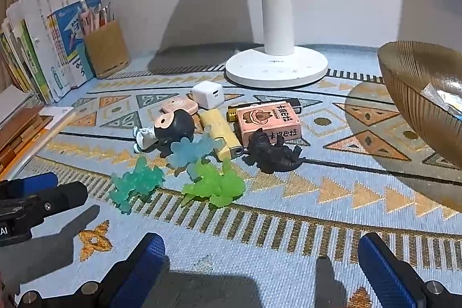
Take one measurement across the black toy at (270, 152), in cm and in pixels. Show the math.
Actual size: about 4.7 cm
Endpoints: (249, 139), (296, 168)
Size in pixels = sqrt((296 - 249)^2 + (168 - 139)^2) = 55 px
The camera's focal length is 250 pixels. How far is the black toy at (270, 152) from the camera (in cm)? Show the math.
Distance = focal length * actual size / size in pixels = 250 * 4.7 / 55 = 21.4 cm
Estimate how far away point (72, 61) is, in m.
0.420
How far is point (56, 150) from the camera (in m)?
0.269
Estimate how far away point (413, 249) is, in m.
0.139
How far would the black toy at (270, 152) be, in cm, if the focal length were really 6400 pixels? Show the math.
Distance = focal length * actual size / size in pixels = 6400 * 4.7 / 55 = 546.9 cm
